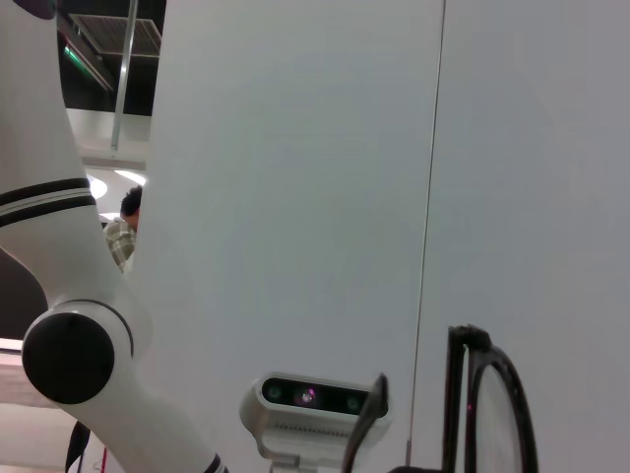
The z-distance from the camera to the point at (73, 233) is 40.2 cm.
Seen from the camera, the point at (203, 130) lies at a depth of 79.3 cm.
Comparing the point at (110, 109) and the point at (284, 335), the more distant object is the point at (110, 109).
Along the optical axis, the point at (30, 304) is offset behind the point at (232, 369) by 363.0 cm.
